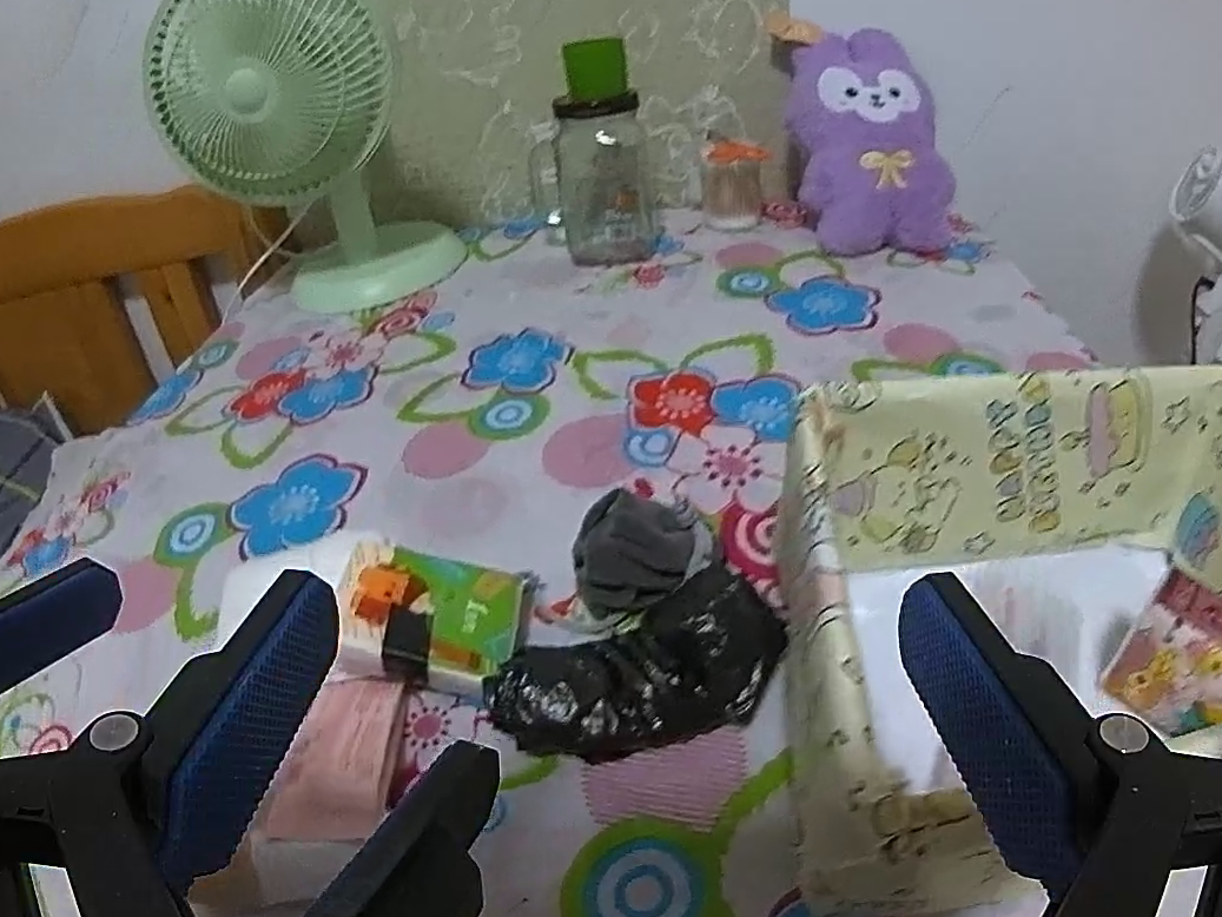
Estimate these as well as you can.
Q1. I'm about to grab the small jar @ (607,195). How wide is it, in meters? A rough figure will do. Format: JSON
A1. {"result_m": 0.07}

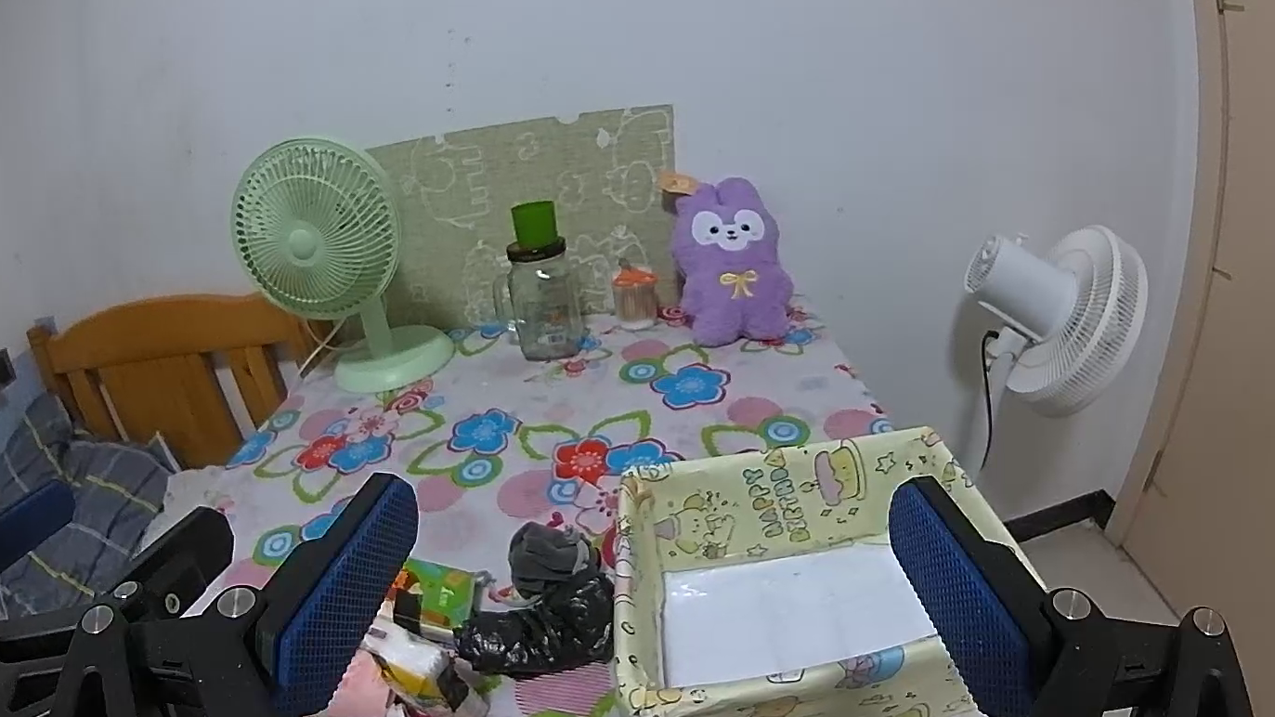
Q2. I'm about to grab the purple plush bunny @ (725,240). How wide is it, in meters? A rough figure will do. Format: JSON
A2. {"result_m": 0.12}

